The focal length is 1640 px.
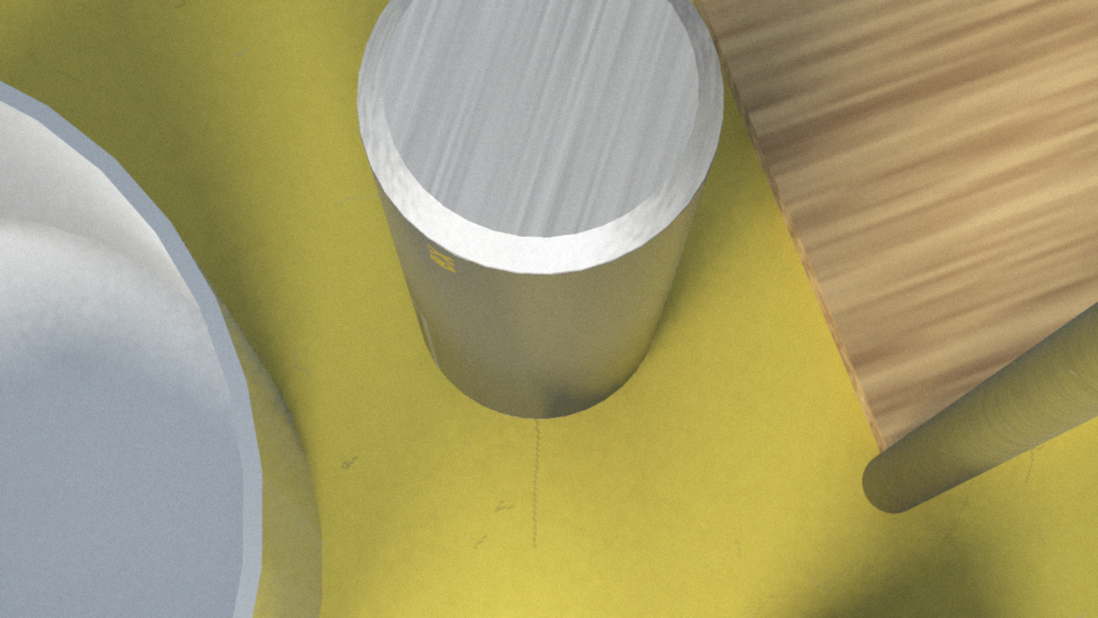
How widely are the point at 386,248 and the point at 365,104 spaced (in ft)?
0.43

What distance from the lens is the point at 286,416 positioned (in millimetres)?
339

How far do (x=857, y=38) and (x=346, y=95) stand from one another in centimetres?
11.7

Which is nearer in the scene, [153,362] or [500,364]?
[500,364]

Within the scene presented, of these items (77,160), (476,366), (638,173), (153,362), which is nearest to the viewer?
(638,173)

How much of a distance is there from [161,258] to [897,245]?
157 millimetres

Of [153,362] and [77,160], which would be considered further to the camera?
[153,362]

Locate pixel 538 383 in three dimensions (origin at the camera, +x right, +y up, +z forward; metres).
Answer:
(-0.002, -0.014, 0.313)

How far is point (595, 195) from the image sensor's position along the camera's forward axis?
0.754ft

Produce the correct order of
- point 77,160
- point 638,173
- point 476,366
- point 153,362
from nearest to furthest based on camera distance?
point 638,173
point 77,160
point 476,366
point 153,362

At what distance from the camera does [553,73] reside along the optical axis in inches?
9.21

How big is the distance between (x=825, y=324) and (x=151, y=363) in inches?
5.81

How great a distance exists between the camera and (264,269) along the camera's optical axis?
365 millimetres

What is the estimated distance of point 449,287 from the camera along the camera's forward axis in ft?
0.84

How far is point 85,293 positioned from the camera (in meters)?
0.36

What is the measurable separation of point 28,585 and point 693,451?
0.471 feet

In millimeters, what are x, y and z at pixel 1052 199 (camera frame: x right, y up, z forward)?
(111, 24, 363)

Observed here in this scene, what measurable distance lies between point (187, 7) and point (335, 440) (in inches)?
4.23

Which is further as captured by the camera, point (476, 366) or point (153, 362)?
point (153, 362)

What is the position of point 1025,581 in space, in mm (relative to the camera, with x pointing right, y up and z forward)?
(102, -58, 351)

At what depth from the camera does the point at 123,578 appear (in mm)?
346

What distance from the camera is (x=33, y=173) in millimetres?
321

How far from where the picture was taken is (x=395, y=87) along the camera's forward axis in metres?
0.23
